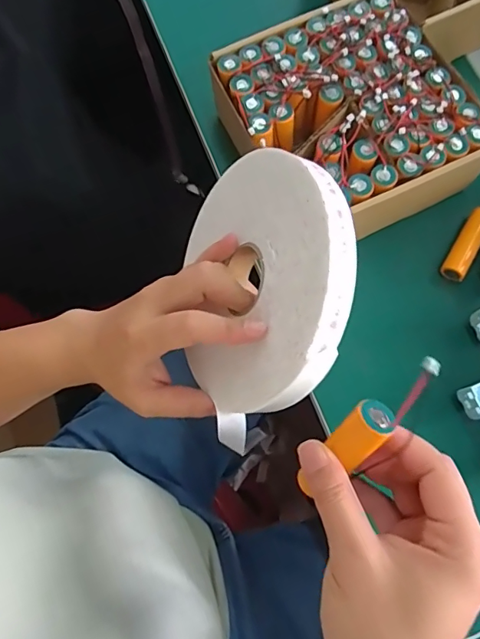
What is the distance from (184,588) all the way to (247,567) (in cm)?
17.3

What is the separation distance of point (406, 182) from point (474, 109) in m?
0.10

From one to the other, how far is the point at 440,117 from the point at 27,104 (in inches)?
18.83

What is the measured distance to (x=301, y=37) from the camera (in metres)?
0.41

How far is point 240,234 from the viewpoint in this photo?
30.1 centimetres

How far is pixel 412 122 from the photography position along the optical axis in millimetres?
381

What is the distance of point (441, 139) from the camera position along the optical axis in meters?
0.38

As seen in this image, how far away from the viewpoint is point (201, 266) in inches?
11.35

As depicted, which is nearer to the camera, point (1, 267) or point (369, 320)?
point (369, 320)

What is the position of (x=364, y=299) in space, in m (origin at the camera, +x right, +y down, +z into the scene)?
(0.123, -0.019, 0.446)

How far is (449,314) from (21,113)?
1.778 ft

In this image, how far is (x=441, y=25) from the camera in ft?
1.36

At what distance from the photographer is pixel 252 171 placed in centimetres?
29.7

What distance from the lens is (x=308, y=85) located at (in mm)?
397

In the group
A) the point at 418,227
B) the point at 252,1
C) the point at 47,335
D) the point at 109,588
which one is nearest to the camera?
the point at 109,588

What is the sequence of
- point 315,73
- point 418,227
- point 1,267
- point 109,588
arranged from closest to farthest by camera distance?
point 109,588 → point 315,73 → point 418,227 → point 1,267

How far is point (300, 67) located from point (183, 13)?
389mm

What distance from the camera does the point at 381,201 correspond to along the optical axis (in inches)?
14.63

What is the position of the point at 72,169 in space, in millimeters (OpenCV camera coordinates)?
(-210, -190, 606)

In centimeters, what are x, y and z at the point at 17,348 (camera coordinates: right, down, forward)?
(-16.6, 2.2, 36.1)

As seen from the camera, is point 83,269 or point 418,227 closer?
point 418,227
